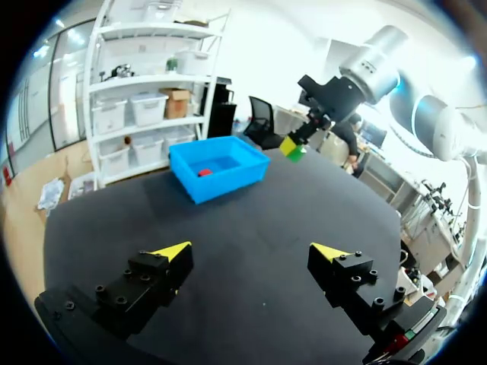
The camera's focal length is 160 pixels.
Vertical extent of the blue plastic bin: 2.8 in
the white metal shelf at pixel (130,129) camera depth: 37.2 in
